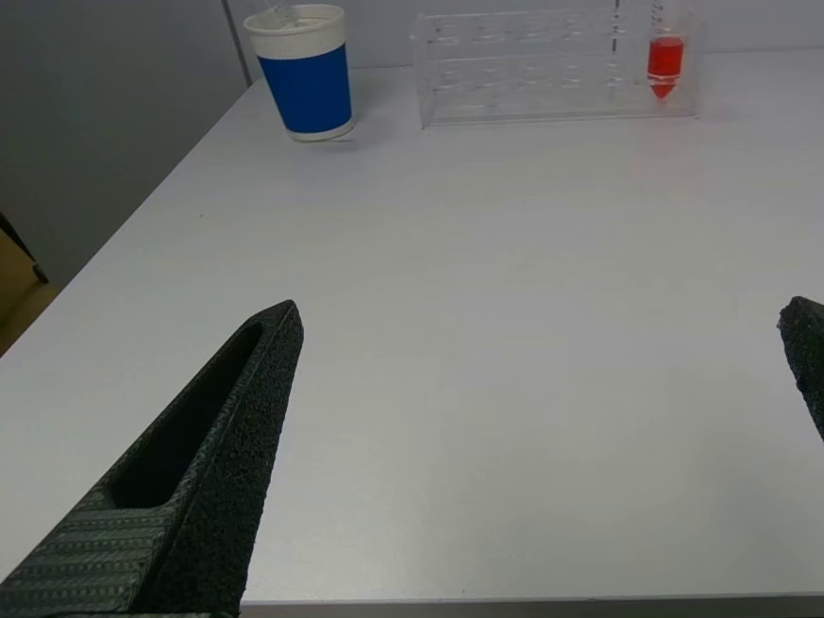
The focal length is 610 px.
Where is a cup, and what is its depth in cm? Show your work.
Location: (298, 31)
Opposite edges: (265, 76), (348, 69)
Size in the image = √((348 - 265)² + (76 - 69)²) = 83 px
True size ≈ 6.6 cm
Depth = focal length · true size / size in the image = 610 · 6.6 / 83 = 48.5 cm
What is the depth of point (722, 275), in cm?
35.0
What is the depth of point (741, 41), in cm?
65.3
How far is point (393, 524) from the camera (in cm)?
23.8
